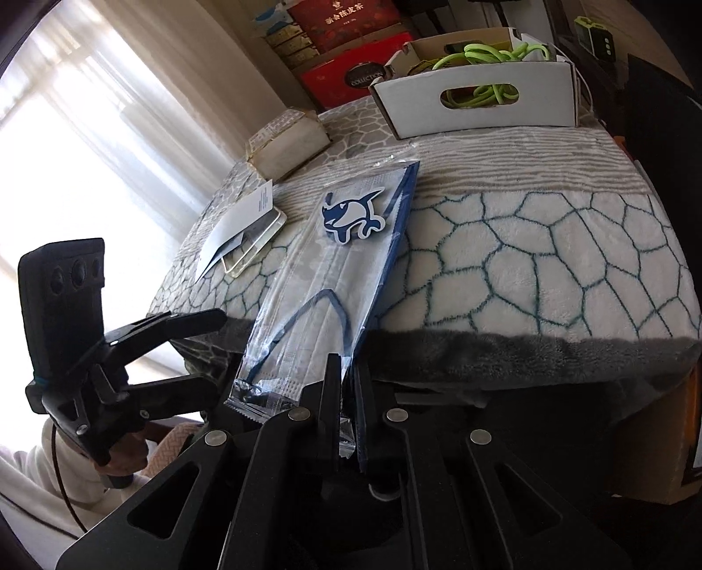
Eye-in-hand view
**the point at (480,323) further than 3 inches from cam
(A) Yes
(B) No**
A

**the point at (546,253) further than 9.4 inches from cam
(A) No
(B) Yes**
A

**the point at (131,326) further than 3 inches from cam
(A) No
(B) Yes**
B

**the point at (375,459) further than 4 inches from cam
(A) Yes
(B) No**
B

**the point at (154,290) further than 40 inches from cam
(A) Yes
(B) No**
B

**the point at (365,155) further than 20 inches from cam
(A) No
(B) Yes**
A

